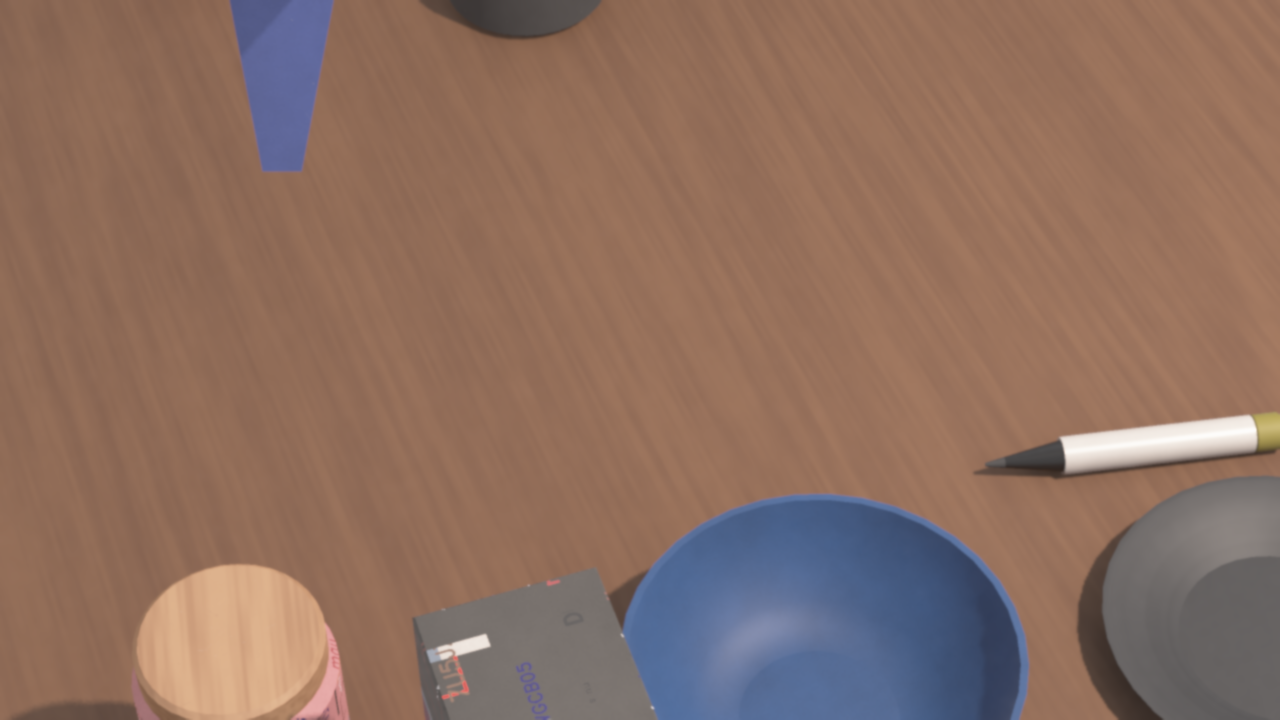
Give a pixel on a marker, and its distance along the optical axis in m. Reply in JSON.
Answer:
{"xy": [1150, 445], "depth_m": 1.099}

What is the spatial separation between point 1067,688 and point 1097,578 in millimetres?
56

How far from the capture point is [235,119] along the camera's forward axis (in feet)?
4.112

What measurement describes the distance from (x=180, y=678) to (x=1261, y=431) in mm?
464

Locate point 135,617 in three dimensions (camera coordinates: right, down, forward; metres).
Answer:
(-0.201, 0.103, 1.064)

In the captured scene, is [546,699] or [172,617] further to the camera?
[172,617]

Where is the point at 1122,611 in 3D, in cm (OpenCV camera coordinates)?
(18.9, 9.8, 104.3)

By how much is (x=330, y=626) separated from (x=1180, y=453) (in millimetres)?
355

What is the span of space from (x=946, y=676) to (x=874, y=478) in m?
0.110

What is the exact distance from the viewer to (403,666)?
3.435 ft

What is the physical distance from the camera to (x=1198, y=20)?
4.238ft

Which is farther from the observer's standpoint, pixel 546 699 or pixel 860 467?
pixel 860 467

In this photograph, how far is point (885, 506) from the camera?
1.038m

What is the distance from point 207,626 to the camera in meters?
0.921

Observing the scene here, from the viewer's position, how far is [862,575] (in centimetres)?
104.9

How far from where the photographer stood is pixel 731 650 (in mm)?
1041

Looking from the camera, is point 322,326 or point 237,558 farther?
point 322,326

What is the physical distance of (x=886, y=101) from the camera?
125.6 cm
